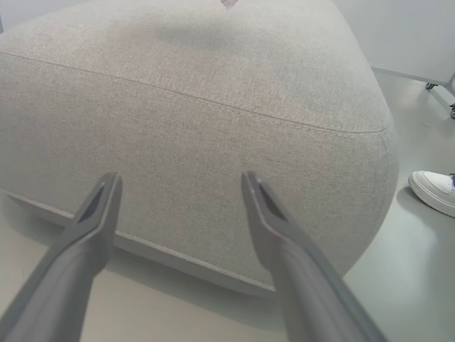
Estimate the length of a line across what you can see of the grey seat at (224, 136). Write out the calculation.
True span: about 52.9 cm
Endpoints: (2, 188), (383, 99)
Span in pixels = sqrt((383 - 2)^2 + (188 - 99)^2) = 391 px
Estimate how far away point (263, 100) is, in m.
0.299
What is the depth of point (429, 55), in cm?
116.6
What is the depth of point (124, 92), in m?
0.321
